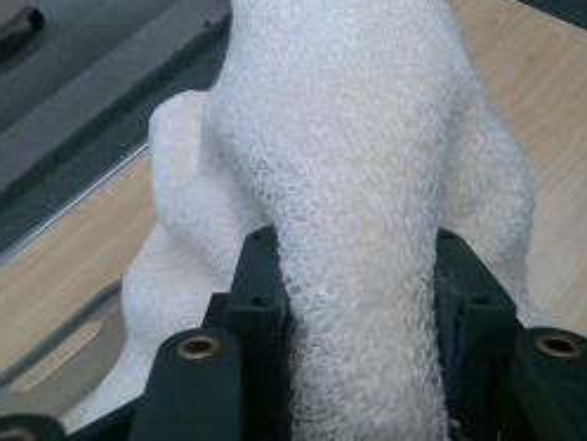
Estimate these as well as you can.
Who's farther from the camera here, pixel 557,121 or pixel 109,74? pixel 109,74
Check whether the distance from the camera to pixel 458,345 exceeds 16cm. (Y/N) N
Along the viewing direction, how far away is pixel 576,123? Around 48.5cm.
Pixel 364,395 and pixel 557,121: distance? That's roughly 49.1cm.
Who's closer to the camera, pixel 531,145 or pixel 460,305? That would be pixel 460,305.
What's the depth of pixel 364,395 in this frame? It's roughly 8.1cm from the lens.
